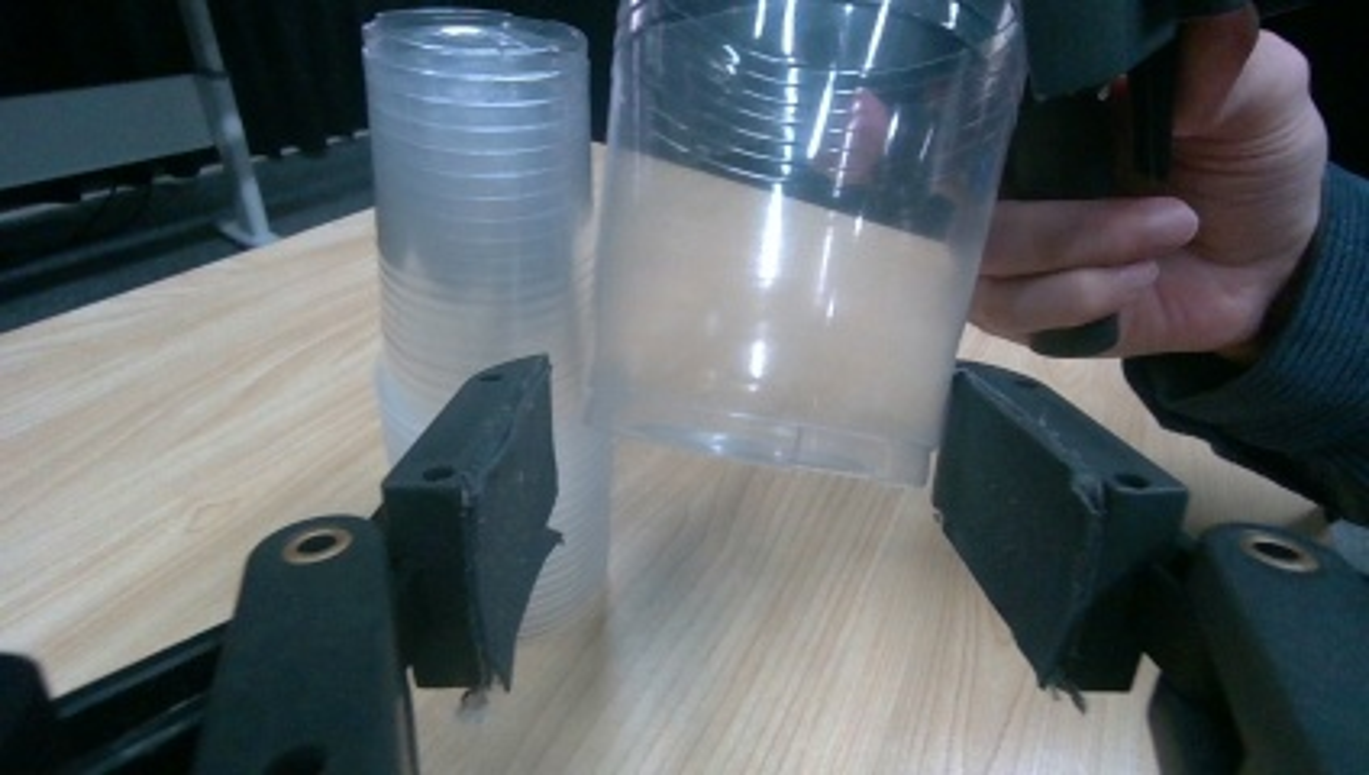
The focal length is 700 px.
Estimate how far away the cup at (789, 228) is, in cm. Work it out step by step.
Physical size ≈ 6.1 cm
Edges: (603, 212), (982, 245)
Apparent size = √((982 - 603)² + (245 - 212)²) = 380 px
Depth = focal length × physical size / apparent size = 700 × 6.1 / 380 = 11.2 cm
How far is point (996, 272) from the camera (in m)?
0.188
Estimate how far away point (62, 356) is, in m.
0.341
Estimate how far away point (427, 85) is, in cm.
14.7
